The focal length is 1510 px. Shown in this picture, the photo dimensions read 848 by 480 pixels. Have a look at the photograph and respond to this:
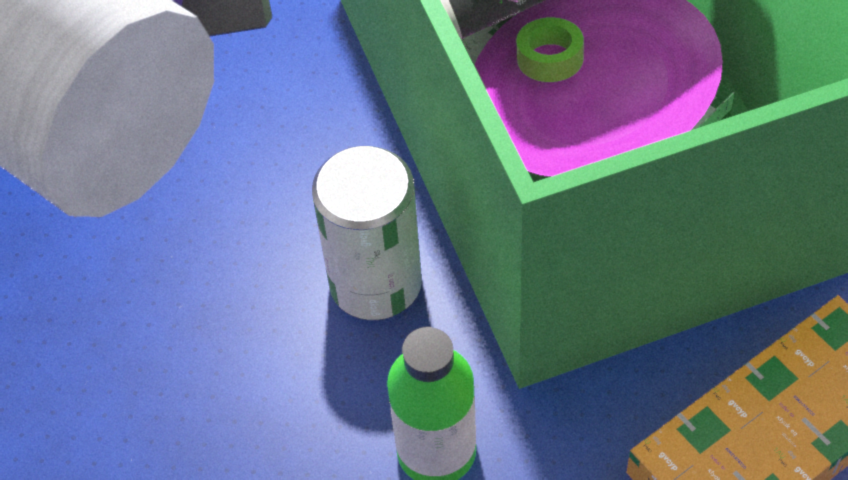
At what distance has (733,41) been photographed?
1.12 metres

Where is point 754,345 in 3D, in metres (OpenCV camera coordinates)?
(0.226, 0.072, 1.033)

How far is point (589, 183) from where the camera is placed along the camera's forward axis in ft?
2.78

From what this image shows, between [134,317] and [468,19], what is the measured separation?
31.6 centimetres

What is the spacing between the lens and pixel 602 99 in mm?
1086

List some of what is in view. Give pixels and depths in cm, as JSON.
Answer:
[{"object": "bottle", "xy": [433, 407], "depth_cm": 90.3}, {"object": "can", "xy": [368, 231], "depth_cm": 95.9}]

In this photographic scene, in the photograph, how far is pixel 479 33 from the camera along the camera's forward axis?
1150mm

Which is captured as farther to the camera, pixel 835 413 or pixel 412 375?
pixel 835 413

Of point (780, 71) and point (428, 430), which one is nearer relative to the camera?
point (428, 430)

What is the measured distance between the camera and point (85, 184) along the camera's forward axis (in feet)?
1.82

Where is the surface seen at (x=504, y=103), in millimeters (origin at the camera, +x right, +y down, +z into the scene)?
(59, -99, 1102)

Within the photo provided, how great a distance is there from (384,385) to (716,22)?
38.0cm

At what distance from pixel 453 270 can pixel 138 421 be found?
243 millimetres

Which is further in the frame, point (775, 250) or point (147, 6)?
point (775, 250)

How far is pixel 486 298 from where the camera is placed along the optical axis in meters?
1.03

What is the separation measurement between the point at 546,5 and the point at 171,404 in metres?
0.41

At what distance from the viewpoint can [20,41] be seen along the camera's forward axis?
526mm

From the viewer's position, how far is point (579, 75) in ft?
3.63
